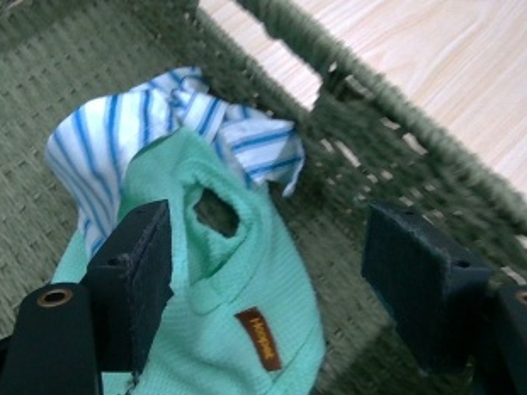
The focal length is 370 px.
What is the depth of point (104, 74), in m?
0.254
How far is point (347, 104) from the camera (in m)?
0.136
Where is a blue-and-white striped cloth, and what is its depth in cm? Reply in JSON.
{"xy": [237, 133], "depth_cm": 18.0}
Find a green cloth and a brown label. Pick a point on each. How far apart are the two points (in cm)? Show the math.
Green cloth: at (240, 273), depth ≈ 18.6 cm
Brown label: at (252, 319), depth ≈ 18.2 cm
Offset across the image ≈ 2.3 cm
Depth offset = 18.6 − 18.2 = 0.4 cm
Straight-line distance = √(offset across the image² + depth offset²) = √(2.3² + 0.4²) = 2.3 cm
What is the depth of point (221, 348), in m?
0.174
